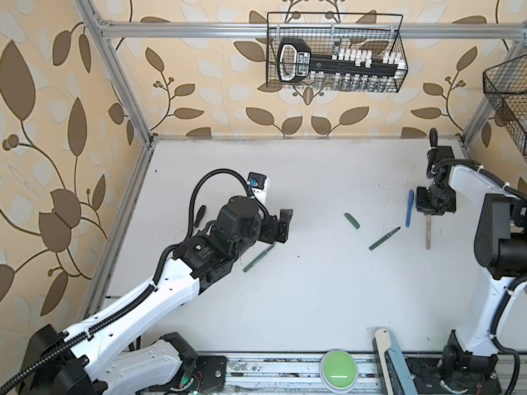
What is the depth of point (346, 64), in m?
0.841
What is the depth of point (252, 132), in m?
1.243
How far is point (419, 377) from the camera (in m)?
0.740
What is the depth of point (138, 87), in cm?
109.8
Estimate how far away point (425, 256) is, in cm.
94.5
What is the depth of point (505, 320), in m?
0.600
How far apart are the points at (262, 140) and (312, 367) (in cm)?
74.6
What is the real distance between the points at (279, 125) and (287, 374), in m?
0.783
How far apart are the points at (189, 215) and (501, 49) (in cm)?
99.1
